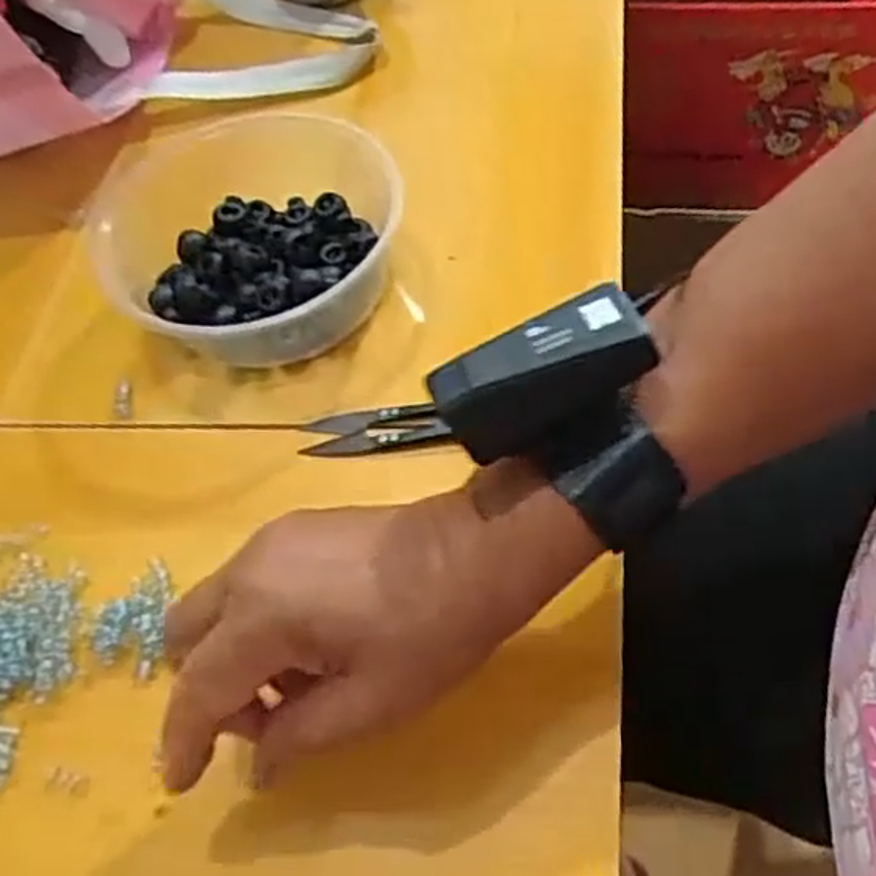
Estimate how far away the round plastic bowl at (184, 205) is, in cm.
47.7
